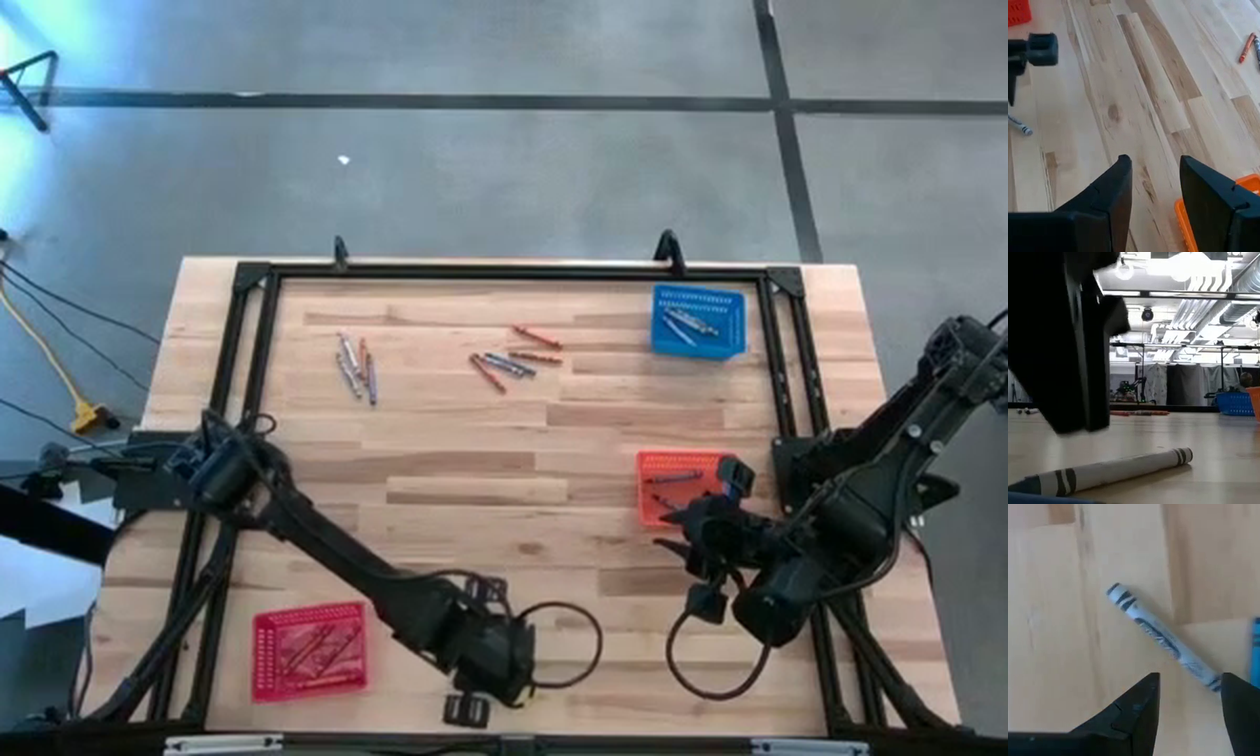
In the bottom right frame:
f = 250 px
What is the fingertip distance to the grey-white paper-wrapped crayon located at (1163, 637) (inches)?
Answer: 1.2
